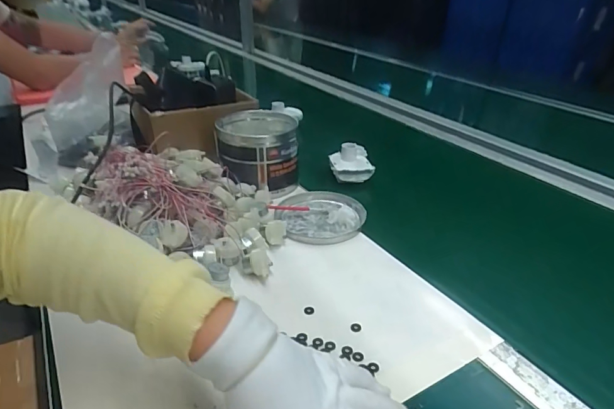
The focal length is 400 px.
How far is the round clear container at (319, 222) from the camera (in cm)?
59.5
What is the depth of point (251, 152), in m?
0.620
